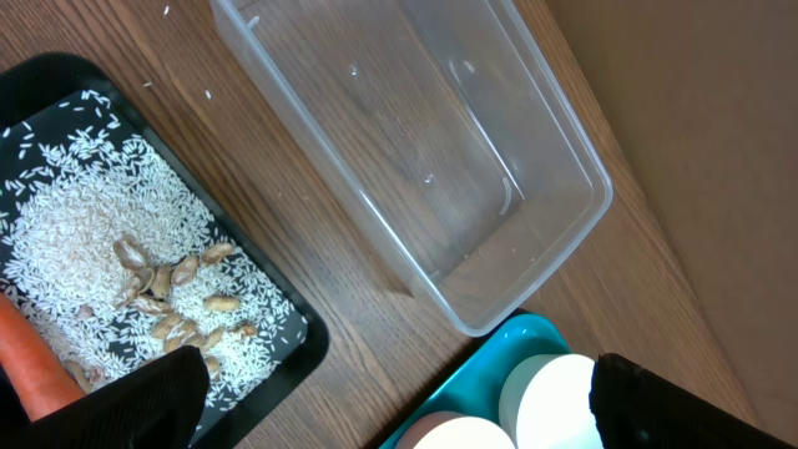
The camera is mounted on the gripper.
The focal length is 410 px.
To get the carrot centred in the shot as soon as possible, should the camera turn right or left? Format: JSON
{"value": "left"}
Should the gripper head right in the camera's view if it wants to get sideways closer to the carrot? Format: JSON
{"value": "no"}
From the viewpoint of someone looking back toward the camera, is the teal tray at (x=528, y=337) on their left or right? Format: JSON
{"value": "left"}
